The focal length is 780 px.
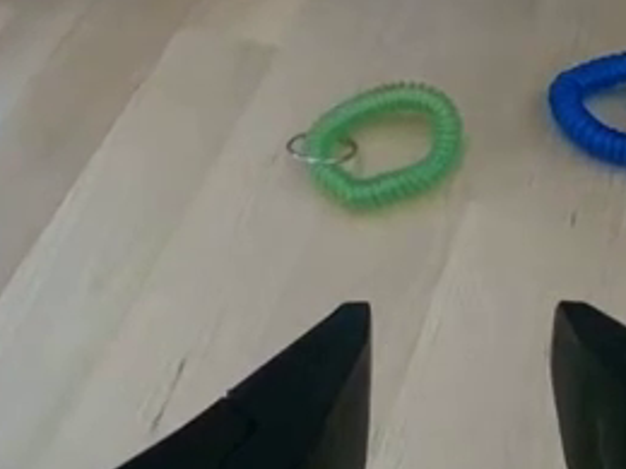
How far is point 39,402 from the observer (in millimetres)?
250

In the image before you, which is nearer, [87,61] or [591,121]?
[591,121]

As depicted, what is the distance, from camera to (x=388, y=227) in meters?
0.26

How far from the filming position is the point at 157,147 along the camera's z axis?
0.30 metres

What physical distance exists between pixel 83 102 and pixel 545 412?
21.2 cm

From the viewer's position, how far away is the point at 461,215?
0.838 ft

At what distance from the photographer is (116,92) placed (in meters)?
0.32

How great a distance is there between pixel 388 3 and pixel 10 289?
179 millimetres

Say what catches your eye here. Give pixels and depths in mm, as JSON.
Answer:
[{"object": "green keychain", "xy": [381, 147], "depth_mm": 277}]

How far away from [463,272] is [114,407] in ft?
0.38

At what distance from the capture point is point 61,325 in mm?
263

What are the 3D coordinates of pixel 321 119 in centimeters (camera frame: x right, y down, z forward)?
(0.4, -4.2, 28.5)

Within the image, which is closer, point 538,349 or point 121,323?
point 538,349

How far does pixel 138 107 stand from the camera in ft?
1.01

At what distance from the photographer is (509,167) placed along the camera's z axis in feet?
0.86

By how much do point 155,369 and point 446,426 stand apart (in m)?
0.09

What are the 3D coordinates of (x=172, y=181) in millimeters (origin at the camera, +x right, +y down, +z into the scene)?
(-50, -19, 287)

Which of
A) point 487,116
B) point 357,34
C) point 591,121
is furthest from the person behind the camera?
point 357,34
